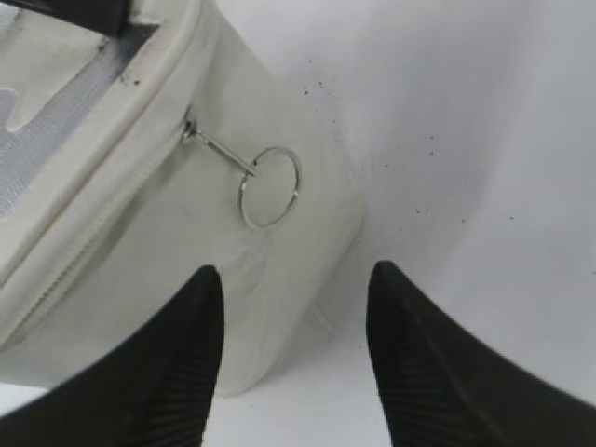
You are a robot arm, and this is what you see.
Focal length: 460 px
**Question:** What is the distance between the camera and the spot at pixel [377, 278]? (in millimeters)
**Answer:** 110mm

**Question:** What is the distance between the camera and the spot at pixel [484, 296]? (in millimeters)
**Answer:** 197mm

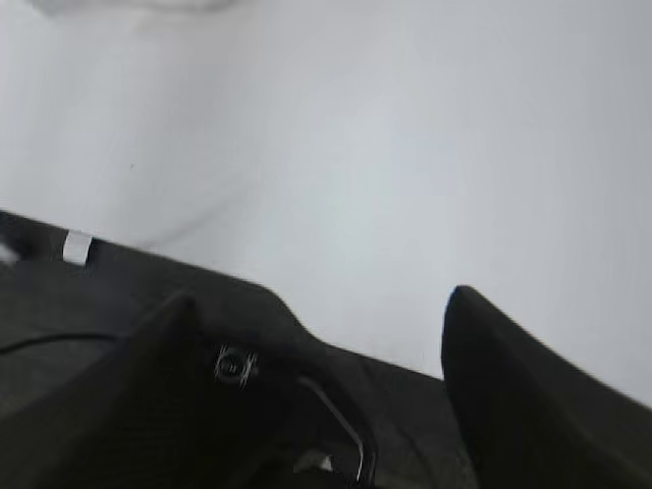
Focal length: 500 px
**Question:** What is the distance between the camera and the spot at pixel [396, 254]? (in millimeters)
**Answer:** 336mm

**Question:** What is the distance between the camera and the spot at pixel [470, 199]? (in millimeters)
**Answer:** 333mm

